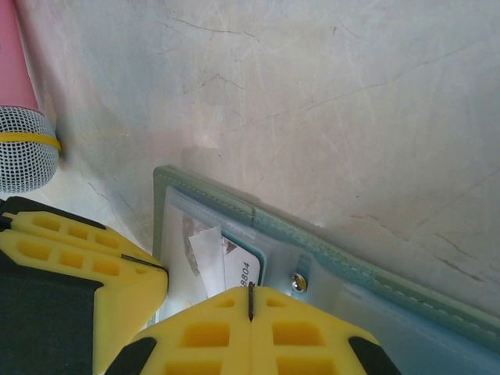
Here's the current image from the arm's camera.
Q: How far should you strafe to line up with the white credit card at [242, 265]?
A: 3 millimetres left or so.
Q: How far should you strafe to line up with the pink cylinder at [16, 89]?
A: 150 millimetres left or so.
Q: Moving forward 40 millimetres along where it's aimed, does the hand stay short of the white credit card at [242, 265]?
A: Nope.
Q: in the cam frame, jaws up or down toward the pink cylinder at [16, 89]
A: Nudge it up.
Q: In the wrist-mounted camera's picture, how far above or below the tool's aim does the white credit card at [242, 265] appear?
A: Shift 1 millimetre up to line up.
